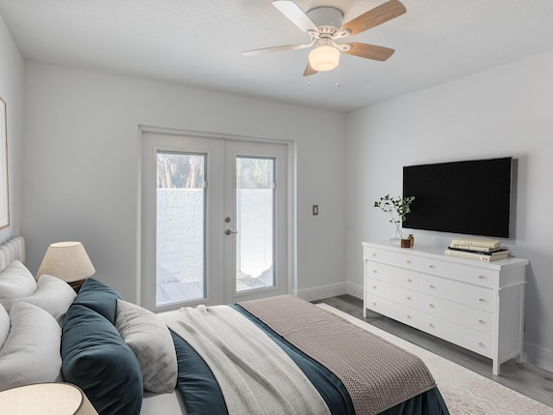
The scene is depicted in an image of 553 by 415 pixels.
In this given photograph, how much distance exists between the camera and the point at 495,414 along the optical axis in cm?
209

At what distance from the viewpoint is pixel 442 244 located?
340 centimetres

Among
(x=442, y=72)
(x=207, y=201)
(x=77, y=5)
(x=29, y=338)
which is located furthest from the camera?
(x=207, y=201)

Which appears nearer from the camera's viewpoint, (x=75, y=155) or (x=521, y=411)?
(x=521, y=411)

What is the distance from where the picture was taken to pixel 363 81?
337 cm

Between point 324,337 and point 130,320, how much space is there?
0.99 metres

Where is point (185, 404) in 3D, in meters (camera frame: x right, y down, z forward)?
(-0.36, 0.77, 1.34)

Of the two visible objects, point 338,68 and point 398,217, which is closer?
point 338,68

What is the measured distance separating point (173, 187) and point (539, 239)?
3297 millimetres

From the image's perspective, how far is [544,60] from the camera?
266 centimetres

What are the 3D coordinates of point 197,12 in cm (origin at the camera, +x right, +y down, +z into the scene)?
(-48, -119, 210)

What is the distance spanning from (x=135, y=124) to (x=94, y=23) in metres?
1.12

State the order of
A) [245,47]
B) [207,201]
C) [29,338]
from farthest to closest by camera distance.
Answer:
1. [207,201]
2. [245,47]
3. [29,338]

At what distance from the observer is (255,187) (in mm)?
4091

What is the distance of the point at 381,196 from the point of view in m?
4.07

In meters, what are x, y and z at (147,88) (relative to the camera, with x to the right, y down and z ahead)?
(-1.24, -1.14, 3.32)

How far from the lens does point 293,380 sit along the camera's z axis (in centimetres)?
143

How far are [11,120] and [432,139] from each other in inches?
143

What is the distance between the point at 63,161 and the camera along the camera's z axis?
3002 mm

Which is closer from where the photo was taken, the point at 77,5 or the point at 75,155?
the point at 77,5

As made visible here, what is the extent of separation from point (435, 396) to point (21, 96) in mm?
3526

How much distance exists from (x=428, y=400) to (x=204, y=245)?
267 cm

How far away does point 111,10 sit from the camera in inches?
81.9
